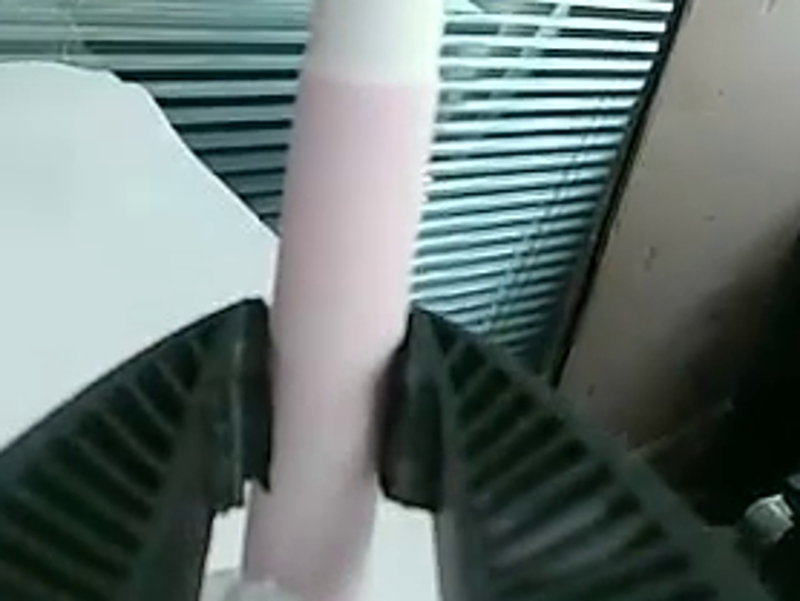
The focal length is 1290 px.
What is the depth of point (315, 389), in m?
0.125
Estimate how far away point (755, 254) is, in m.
1.389
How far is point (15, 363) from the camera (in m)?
0.585
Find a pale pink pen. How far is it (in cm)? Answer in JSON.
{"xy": [355, 194], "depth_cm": 11.6}
